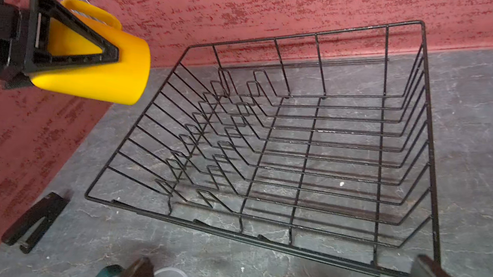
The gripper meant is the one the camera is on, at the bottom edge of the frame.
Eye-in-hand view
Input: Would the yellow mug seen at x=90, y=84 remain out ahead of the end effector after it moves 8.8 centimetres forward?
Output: yes
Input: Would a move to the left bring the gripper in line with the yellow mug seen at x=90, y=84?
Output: yes
